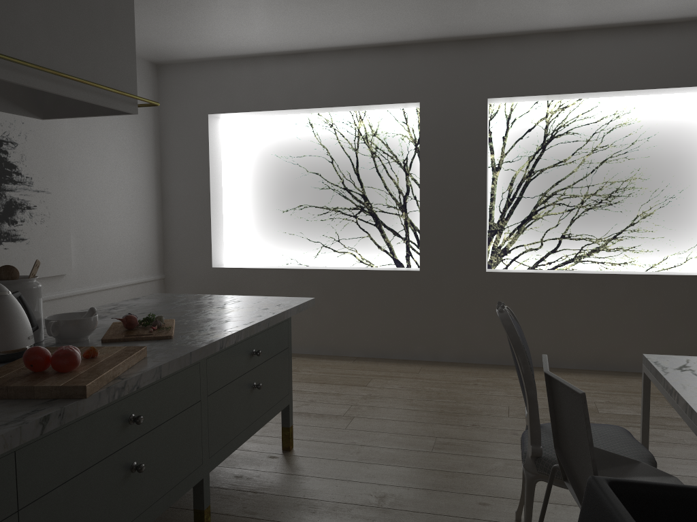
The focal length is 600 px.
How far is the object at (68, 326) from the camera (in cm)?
196.4
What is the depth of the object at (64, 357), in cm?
152.3
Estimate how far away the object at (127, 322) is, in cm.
207.3
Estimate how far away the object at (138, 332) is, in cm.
210.3
